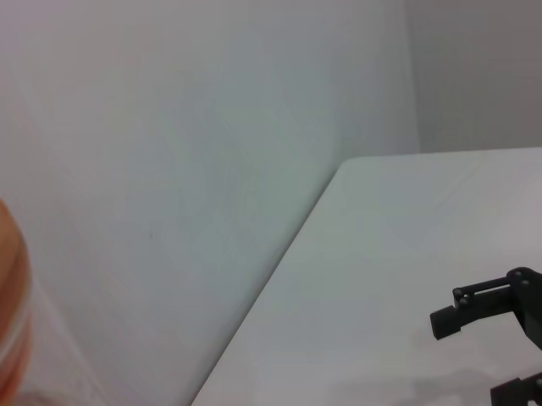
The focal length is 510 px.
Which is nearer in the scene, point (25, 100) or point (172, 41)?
point (25, 100)

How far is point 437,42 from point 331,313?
768 mm

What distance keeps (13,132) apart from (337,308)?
13.86 inches

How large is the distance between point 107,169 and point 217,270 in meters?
0.179

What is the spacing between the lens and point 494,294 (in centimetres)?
33.6

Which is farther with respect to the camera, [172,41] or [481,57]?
[481,57]

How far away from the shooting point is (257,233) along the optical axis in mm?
601

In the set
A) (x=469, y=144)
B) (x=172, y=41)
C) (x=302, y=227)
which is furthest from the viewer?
(x=469, y=144)

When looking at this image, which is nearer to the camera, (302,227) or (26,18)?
(26,18)

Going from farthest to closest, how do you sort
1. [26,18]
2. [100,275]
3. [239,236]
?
1. [239,236]
2. [100,275]
3. [26,18]

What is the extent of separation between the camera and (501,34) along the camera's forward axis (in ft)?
3.357

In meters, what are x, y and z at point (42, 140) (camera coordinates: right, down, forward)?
(-0.147, -0.043, 0.345)

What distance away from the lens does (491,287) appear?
340mm

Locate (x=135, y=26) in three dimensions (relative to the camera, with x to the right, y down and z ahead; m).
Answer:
(-0.103, -0.143, 0.416)

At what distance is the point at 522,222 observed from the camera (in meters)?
0.589

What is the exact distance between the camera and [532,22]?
0.988m

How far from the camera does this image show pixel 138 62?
16.57 inches

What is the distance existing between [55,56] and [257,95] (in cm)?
28.0

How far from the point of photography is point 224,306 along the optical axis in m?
0.543

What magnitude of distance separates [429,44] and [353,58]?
33.1 centimetres

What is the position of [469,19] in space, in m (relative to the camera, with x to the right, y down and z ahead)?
(0.407, -0.372, 1.038)

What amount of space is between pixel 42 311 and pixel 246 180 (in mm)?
279

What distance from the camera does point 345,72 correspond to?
0.823 metres
